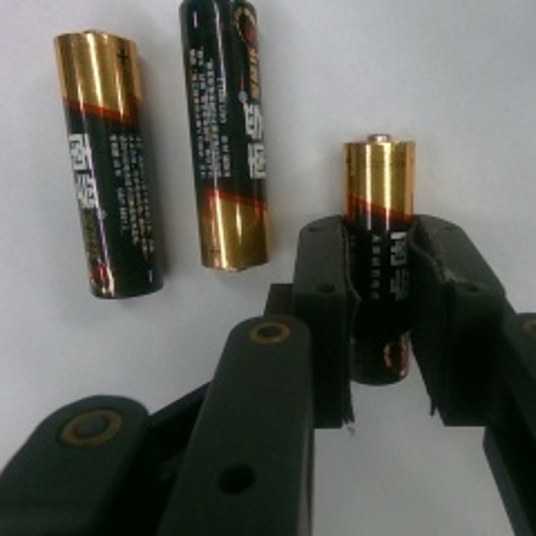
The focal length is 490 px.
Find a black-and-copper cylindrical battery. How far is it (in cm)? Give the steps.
Pixel: (99, 74)
Endpoints: (93, 32), (130, 296)
Span in the image = √((130 − 93)² + (296 − 32)²) = 267 px
Actual span ≈ 4.9 cm
Distance = focal length × actual span / span in the image = 490 × 4.9 / 267 = 9.0 cm
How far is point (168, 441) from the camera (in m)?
0.065
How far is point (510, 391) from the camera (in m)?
0.071
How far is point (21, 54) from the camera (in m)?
0.098
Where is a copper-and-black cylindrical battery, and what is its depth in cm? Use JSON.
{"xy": [378, 159], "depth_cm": 8.3}
